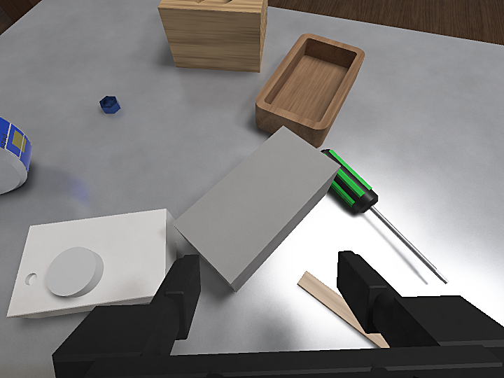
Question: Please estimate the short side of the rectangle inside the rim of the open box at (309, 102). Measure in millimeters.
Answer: 54

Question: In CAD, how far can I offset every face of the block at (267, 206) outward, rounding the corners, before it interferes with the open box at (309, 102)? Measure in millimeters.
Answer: 24

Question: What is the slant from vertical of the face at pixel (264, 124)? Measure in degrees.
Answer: 0

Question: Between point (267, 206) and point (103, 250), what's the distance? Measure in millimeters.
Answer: 115

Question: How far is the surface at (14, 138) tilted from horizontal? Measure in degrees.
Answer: 87

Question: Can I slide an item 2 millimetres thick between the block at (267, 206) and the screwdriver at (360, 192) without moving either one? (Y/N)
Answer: Y

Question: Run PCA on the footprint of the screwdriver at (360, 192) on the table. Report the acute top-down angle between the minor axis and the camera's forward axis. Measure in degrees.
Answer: 54

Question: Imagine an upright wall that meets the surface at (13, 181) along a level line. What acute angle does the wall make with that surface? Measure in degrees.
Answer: 0

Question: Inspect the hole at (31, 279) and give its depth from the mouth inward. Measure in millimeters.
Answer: 3

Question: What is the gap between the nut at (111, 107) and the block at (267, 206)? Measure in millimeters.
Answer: 159

